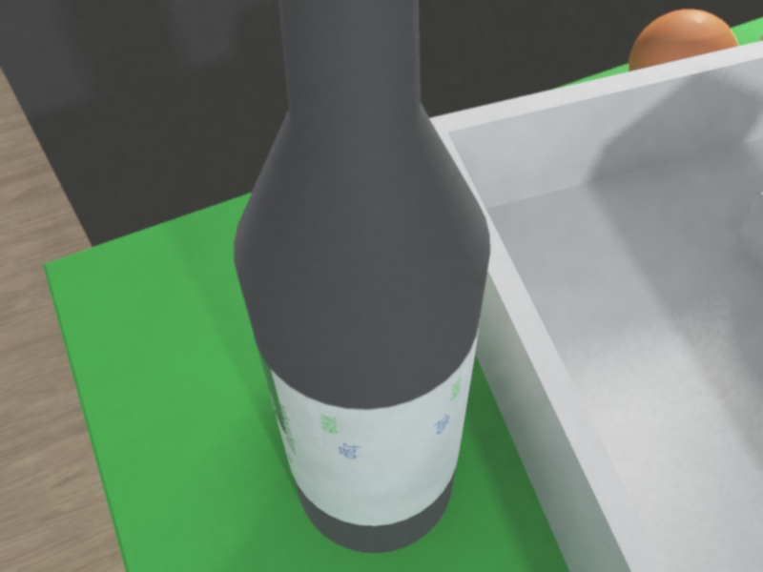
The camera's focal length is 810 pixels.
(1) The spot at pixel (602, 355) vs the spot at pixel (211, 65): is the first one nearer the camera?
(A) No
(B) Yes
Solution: B
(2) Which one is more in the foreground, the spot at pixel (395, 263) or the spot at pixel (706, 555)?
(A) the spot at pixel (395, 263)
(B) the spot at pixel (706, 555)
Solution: A
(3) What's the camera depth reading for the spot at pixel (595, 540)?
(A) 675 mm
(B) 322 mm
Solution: B
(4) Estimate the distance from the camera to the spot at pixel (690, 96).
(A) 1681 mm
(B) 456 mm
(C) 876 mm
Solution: B
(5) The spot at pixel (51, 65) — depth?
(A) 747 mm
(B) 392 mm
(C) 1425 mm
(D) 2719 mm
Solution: A
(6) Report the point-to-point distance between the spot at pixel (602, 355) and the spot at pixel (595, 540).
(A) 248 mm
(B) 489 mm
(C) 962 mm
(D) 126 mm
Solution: D
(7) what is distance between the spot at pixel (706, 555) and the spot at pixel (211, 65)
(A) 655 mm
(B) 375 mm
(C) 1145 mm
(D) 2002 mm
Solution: A
